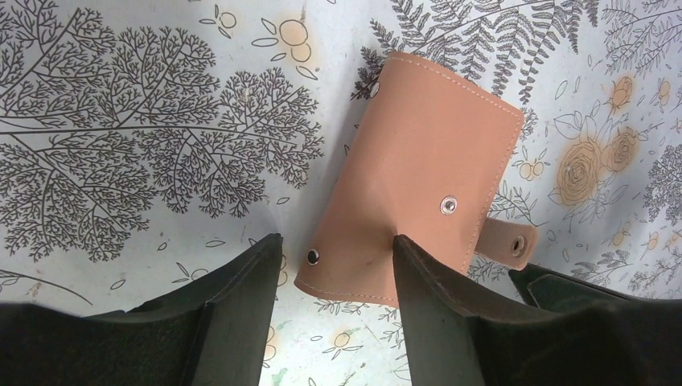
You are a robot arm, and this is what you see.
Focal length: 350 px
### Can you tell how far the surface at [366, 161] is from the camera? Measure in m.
around 0.138 m

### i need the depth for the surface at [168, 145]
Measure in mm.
around 128 mm

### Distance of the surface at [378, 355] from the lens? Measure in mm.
around 191 mm

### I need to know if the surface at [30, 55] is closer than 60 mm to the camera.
no

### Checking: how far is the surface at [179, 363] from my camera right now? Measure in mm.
around 56 mm

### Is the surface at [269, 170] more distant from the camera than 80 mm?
yes

